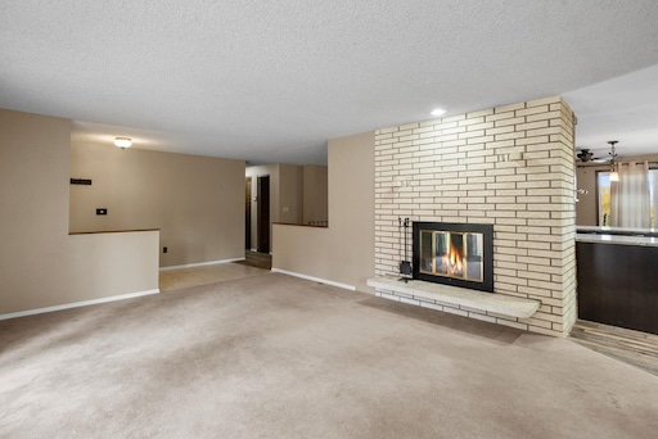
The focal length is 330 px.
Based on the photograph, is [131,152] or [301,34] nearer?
[301,34]

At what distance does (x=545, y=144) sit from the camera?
137 inches

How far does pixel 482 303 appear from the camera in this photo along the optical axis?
353 centimetres

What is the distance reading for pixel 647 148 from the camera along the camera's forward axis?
6.55m

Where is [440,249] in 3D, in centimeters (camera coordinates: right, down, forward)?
(146, 38, 438)

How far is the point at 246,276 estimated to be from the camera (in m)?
6.42

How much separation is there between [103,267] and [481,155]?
5.34 meters

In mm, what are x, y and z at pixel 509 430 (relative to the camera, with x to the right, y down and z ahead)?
(1070, 1244, 2040)

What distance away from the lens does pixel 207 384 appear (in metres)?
2.53

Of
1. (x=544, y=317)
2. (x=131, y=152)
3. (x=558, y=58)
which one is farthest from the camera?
(x=131, y=152)

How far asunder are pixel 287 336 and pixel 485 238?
99.7 inches

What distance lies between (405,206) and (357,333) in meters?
1.97

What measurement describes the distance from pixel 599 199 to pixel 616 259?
565cm

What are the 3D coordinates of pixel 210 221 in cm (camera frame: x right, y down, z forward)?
(-282, 2, 784)

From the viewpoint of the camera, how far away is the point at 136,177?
22.1ft

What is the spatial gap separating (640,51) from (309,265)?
504 cm

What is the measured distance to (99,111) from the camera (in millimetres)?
3952

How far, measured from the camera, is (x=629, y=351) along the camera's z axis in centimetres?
319

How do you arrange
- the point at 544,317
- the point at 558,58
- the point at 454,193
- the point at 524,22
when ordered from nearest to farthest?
the point at 524,22
the point at 558,58
the point at 544,317
the point at 454,193

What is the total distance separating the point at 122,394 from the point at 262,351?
1.10 m

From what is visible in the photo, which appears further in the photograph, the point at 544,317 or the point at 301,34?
the point at 544,317

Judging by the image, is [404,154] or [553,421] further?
[404,154]

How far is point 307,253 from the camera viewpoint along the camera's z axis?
6.16 meters
